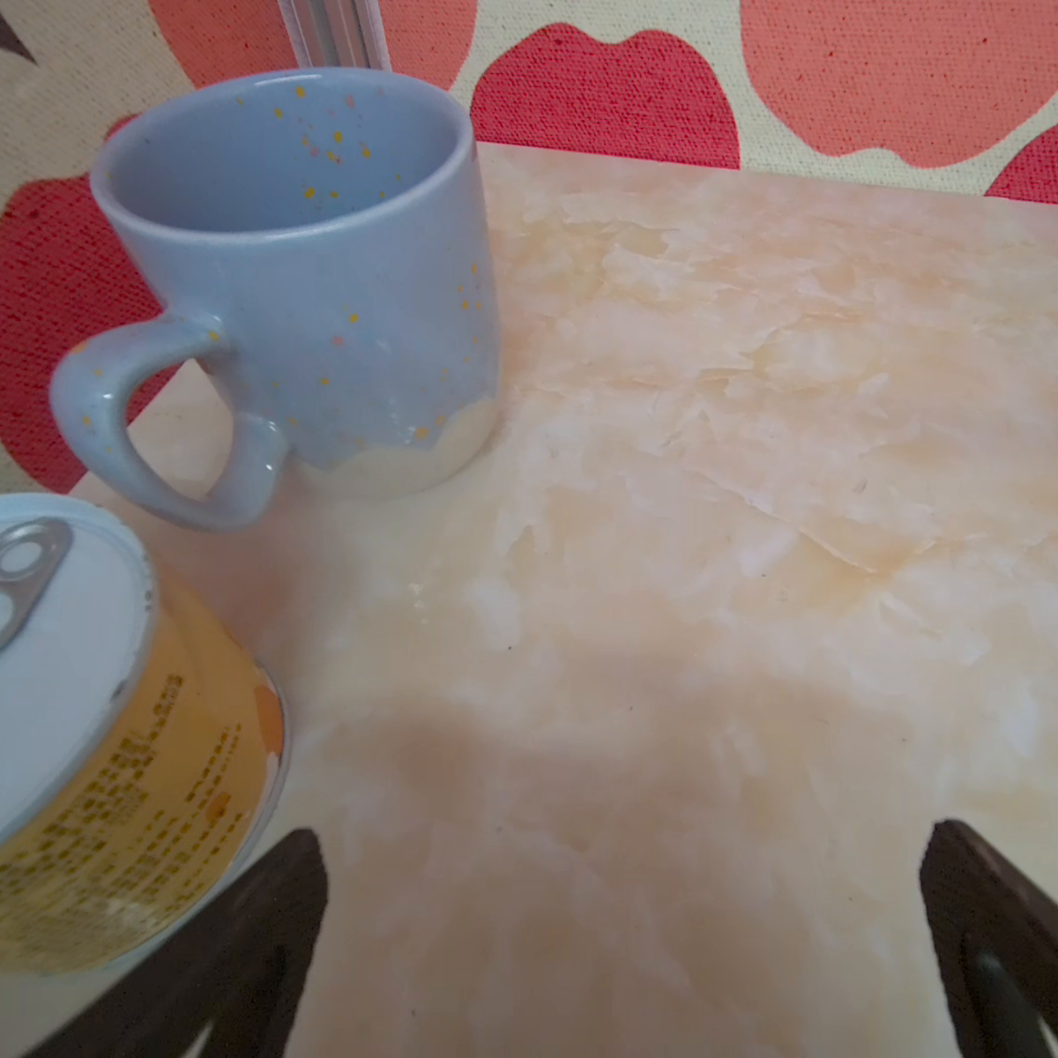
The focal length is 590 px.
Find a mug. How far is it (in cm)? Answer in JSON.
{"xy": [294, 192], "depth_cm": 19.0}
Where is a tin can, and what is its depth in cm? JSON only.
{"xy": [35, 721], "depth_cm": 9.9}
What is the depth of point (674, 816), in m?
0.148
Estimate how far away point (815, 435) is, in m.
0.225
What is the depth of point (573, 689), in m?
0.166
